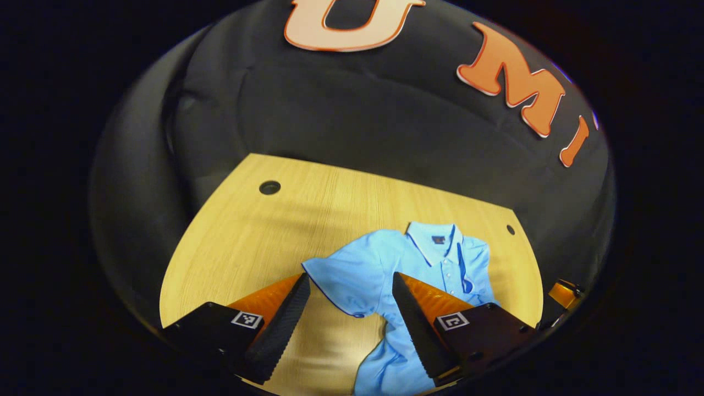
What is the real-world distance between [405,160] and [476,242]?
33.1 cm

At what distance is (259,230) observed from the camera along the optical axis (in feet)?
1.03

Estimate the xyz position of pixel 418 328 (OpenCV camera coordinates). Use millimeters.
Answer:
(39, 83, 71)

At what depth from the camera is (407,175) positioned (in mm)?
502

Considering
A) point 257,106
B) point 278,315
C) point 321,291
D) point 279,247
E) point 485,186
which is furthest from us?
point 485,186

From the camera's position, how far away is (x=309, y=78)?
29.0 cm

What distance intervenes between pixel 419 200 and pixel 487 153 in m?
0.27

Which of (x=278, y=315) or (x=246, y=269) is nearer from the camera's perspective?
(x=278, y=315)

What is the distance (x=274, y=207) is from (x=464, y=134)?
0.50 m

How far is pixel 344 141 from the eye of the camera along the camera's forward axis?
0.43 metres

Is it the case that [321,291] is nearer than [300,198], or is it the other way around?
[321,291]

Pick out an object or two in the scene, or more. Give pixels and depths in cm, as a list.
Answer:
- wooden table (247, 231): 30.7 cm
- light blue polo shirt (434, 264): 32.8 cm

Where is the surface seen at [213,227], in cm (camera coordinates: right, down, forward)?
(-29.5, 6.3, 28.5)

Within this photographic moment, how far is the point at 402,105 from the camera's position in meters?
0.32

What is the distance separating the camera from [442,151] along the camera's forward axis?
405mm

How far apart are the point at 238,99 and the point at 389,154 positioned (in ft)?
1.51

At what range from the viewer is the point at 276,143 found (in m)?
0.45

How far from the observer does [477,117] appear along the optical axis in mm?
296
